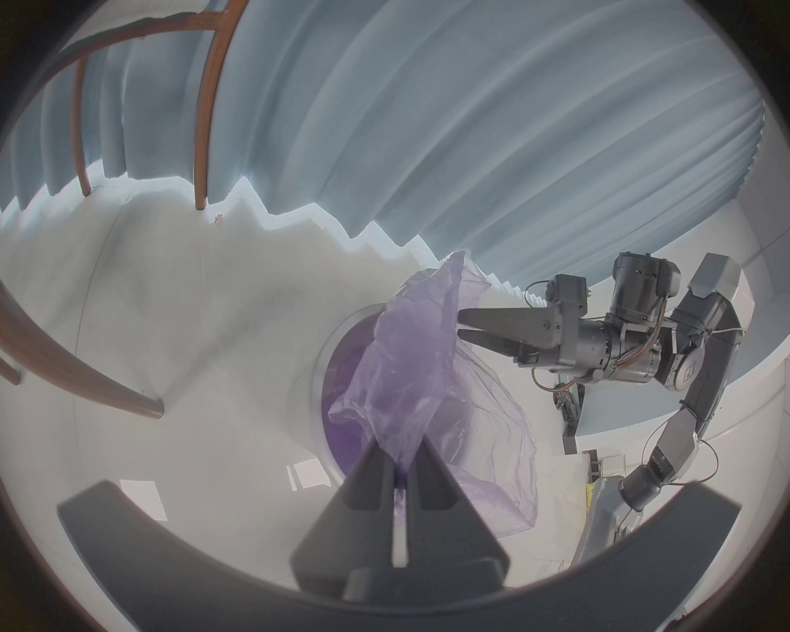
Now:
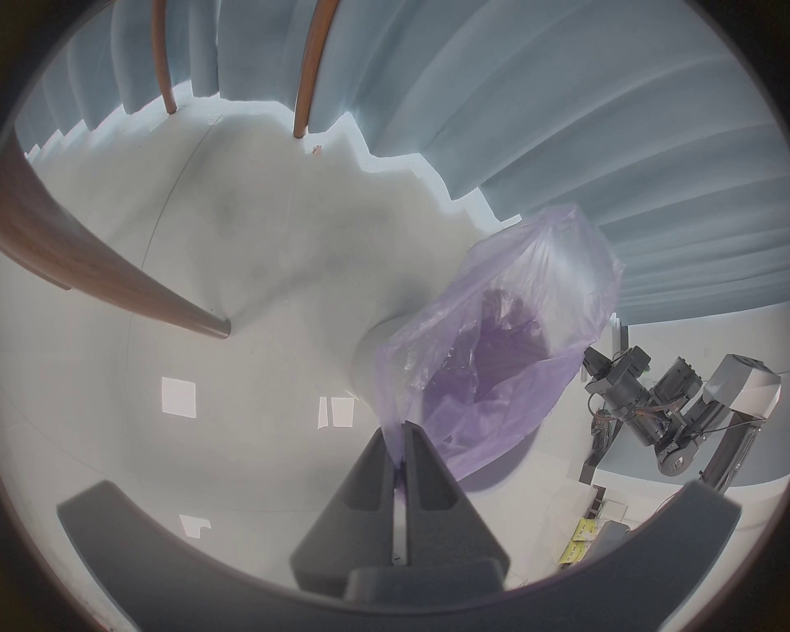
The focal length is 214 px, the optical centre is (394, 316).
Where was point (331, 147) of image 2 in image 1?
[232, 213]
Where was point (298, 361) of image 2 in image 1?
[235, 426]
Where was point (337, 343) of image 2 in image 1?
[268, 400]
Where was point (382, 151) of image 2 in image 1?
[278, 208]
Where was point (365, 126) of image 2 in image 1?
[260, 188]
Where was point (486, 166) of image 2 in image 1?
[374, 202]
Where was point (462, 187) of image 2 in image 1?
[358, 224]
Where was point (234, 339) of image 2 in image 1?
[169, 417]
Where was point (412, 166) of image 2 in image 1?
[310, 216]
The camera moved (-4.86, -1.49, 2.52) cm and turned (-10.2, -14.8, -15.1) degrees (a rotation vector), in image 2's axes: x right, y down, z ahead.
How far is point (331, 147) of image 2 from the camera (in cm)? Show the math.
Match in image 1: (232, 213)
Lens distortion: too large to triangulate
Estimated depth ≈ 38.4 cm
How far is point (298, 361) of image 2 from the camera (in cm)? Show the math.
Match in image 1: (235, 426)
Lens distortion: too large to triangulate
Estimated depth ≈ 32.9 cm
